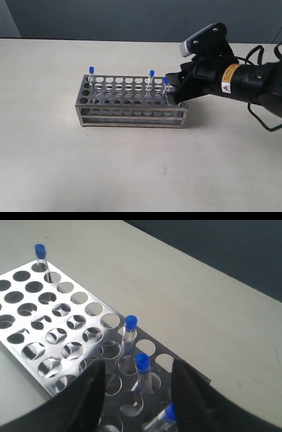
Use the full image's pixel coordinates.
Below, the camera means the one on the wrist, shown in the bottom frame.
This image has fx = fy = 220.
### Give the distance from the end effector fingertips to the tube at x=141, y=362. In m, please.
The fingertips are 0.061 metres from the tube at x=141, y=362.

